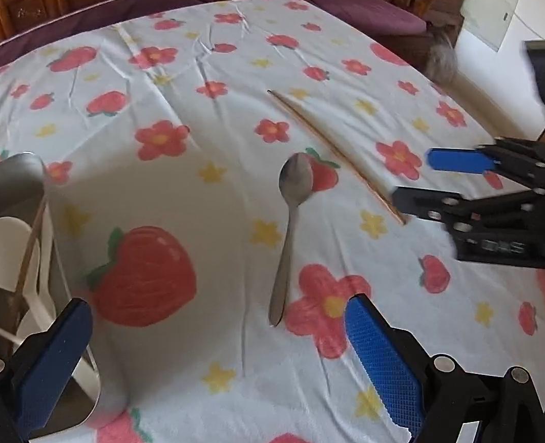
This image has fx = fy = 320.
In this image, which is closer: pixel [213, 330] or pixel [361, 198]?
Pixel [213, 330]
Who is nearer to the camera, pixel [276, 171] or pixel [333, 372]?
Pixel [333, 372]
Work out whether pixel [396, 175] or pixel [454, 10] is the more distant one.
Pixel [454, 10]
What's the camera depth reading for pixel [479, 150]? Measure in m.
0.205 m
